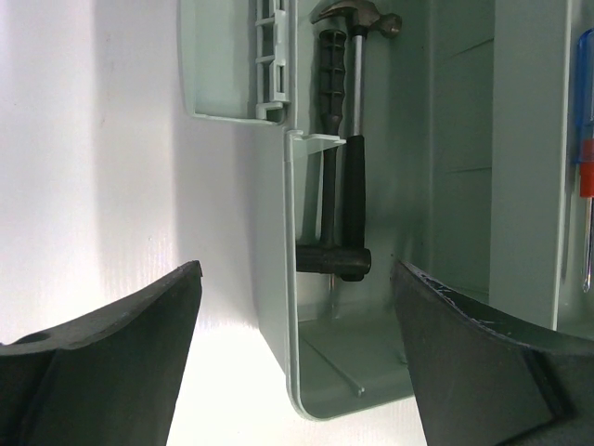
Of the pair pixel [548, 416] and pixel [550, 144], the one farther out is pixel [550, 144].
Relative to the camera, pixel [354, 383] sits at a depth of 0.231 m.
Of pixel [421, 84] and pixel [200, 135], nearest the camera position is pixel [200, 135].
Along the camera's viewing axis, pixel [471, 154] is 0.323 m out.
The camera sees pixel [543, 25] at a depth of 0.203 m.
